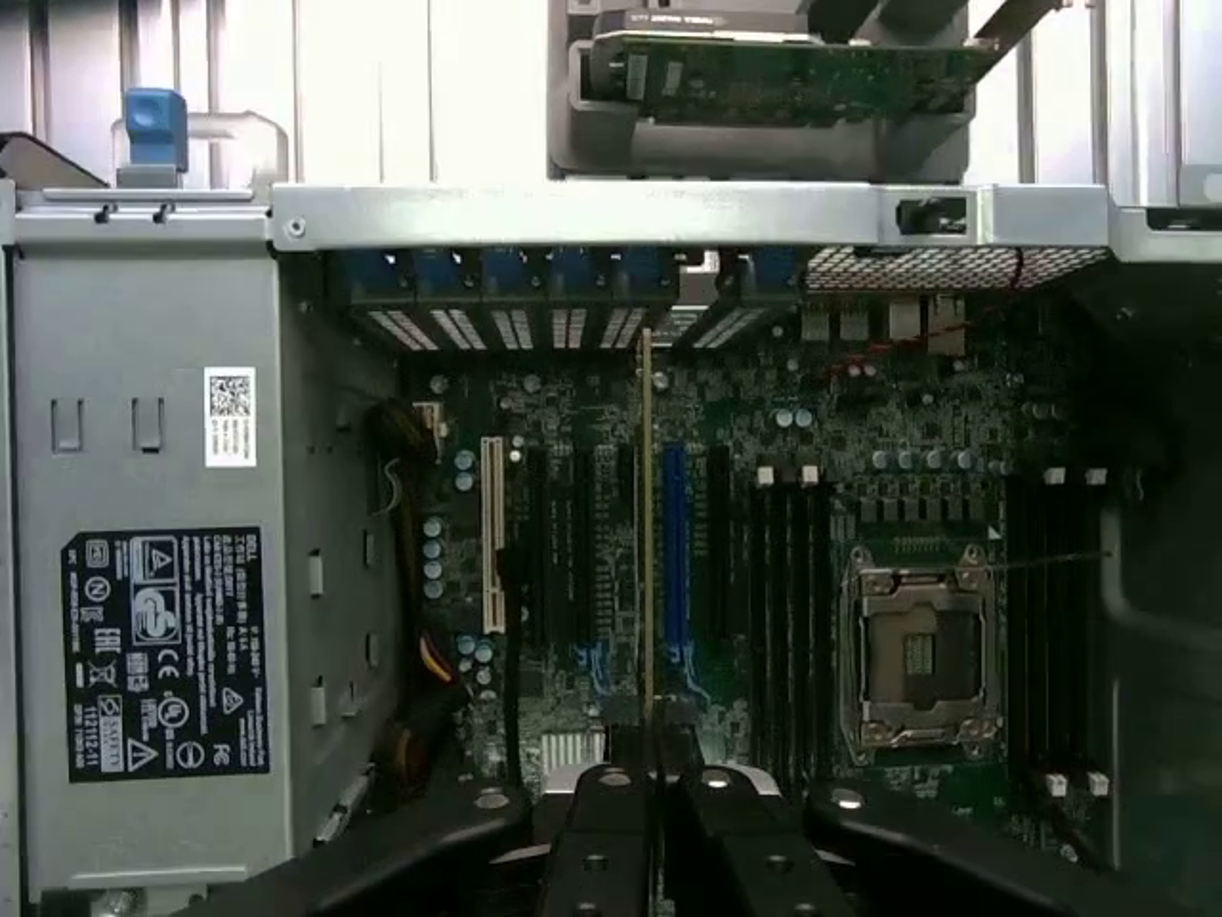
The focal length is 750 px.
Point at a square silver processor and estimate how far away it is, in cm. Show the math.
Pixel: (919, 648)
Edges: (916, 570), (922, 745)
Apparent size = sqrt((922 - 916)^2 + (745 - 570)^2) = 175 px
Real size ≈ 8.3 cm
Depth = focal length * real size / apparent size = 750 * 8.3 / 175 = 35.6 cm
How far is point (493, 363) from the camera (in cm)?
34.3
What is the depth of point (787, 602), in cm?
34.9
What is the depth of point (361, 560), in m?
0.277
